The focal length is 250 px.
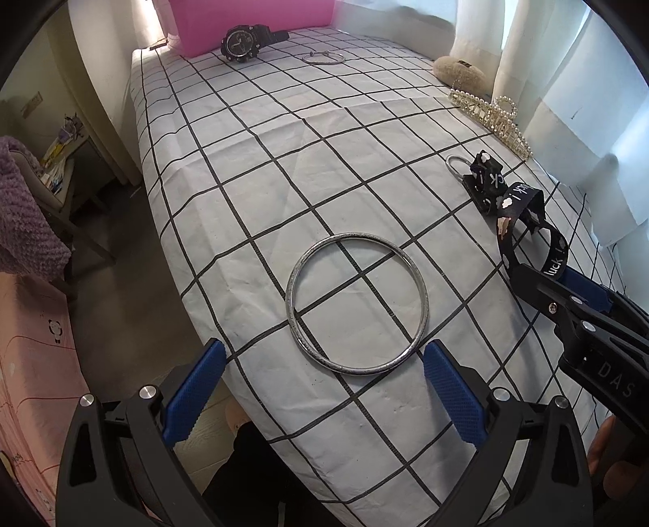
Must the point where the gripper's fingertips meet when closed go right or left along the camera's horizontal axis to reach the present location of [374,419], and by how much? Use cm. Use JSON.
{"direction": "right", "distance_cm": 2.3}

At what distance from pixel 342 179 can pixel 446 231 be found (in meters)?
0.072

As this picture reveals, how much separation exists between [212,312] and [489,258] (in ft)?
0.539

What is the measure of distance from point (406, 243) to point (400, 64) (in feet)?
0.952

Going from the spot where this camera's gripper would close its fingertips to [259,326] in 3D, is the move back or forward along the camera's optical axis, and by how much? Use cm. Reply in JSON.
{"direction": "back", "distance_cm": 2.0}

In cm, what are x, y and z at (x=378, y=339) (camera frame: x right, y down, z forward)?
(2.5, 3.2, 11.3)

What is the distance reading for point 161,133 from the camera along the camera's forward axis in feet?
0.521

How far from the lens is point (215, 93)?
7.27 inches

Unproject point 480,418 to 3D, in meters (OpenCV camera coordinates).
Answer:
(0.049, 0.046, 0.057)

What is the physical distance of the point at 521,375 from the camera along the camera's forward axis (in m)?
0.106

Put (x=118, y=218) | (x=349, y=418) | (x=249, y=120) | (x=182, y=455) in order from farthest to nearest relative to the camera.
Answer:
(x=118, y=218) → (x=182, y=455) → (x=249, y=120) → (x=349, y=418)

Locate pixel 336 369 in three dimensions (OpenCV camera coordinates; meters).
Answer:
(0.005, 0.043, 0.104)

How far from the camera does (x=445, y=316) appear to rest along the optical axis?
11.8 centimetres

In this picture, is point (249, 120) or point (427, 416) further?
point (249, 120)

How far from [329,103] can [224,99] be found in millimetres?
101

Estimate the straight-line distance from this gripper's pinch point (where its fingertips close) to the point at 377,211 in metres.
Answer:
0.076

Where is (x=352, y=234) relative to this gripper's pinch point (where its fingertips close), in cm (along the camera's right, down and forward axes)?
(1.5, -5.4, 0.0)

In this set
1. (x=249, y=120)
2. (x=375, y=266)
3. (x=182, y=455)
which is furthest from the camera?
(x=182, y=455)

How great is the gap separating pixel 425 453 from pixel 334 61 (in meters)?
0.372

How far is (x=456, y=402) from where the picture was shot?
74 mm

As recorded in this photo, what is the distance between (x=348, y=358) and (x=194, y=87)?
11.82 inches

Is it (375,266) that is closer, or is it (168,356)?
(375,266)

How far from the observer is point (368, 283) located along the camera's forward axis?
0.404 feet

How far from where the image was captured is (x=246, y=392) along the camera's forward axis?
0.103 meters

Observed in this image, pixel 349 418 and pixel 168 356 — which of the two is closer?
pixel 349 418

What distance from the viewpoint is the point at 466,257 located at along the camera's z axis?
13.2 cm

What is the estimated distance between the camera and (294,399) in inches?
3.93
